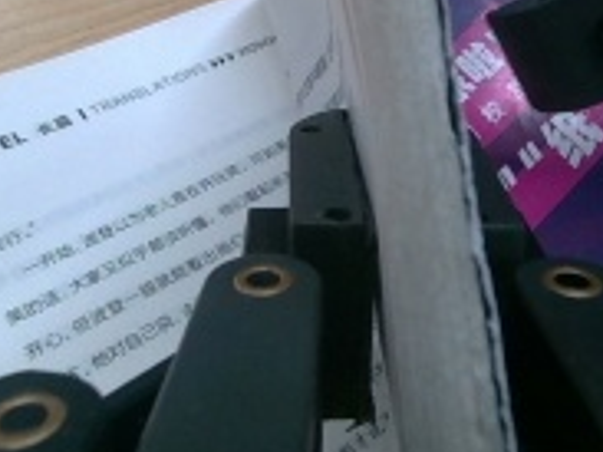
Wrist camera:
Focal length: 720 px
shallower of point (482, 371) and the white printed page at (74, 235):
point (482, 371)
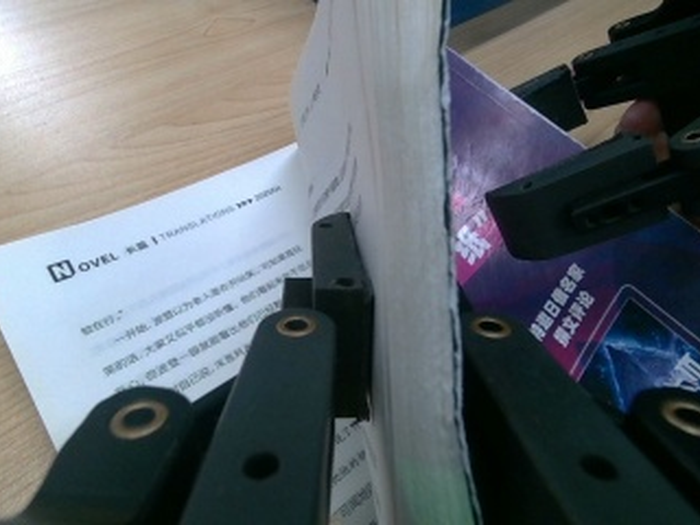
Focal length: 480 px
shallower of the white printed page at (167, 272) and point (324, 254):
point (324, 254)
